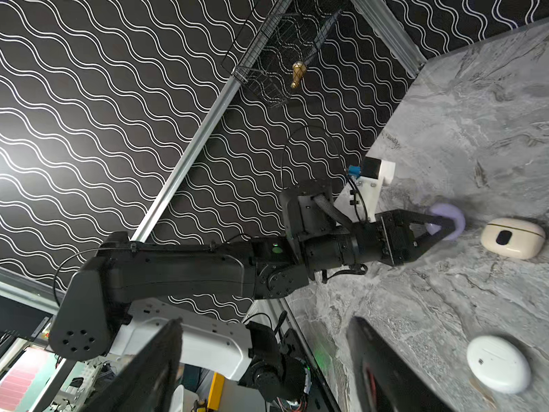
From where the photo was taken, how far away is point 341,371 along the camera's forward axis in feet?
1.320

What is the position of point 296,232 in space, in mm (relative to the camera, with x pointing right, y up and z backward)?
(29, -33, -316)

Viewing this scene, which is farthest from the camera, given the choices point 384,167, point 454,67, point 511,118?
point 454,67

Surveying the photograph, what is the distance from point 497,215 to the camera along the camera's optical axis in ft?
1.103

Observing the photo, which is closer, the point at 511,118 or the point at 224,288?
the point at 224,288

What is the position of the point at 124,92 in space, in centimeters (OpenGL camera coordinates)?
(-34.0, 24.1, -49.9)

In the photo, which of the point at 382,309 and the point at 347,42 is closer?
the point at 382,309

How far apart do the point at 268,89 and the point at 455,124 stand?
16.48 inches

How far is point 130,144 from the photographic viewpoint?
527mm

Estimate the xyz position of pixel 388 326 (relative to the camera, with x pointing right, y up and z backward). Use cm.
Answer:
(18.1, -17.9, -37.9)

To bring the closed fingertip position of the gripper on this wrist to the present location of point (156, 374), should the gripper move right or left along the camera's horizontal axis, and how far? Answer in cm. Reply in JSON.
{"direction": "left", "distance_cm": 3.1}

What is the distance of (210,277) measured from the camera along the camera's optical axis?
0.297 m

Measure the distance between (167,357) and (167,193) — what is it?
53.5 cm

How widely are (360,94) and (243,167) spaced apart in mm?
401

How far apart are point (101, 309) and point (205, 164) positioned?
0.398 meters

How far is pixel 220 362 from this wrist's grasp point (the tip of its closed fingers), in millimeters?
317

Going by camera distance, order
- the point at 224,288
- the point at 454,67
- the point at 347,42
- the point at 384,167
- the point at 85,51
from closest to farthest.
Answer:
1. the point at 224,288
2. the point at 384,167
3. the point at 85,51
4. the point at 454,67
5. the point at 347,42

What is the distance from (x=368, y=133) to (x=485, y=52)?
285 mm

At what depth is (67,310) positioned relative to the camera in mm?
245

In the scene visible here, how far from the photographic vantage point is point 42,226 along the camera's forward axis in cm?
51.3

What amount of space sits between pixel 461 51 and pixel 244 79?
0.516 metres

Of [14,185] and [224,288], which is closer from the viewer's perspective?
[224,288]

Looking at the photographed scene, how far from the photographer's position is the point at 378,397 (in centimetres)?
7.5

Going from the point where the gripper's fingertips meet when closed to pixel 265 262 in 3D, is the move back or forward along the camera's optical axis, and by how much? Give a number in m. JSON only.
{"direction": "forward", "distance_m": 0.216}

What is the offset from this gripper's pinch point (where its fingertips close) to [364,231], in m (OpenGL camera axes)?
(0.128, 0.015, -0.229)

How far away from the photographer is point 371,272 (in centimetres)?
45.0

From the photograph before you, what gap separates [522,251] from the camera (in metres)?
0.283
